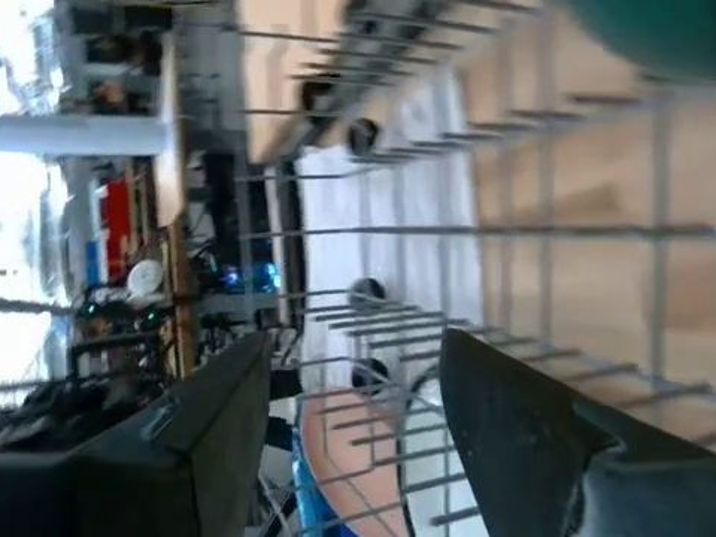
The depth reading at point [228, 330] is 247.6 cm.
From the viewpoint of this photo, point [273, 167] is 93.1 cm away.
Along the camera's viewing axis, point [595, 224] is 31.8 cm out.
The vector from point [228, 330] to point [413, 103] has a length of 217.0 cm.
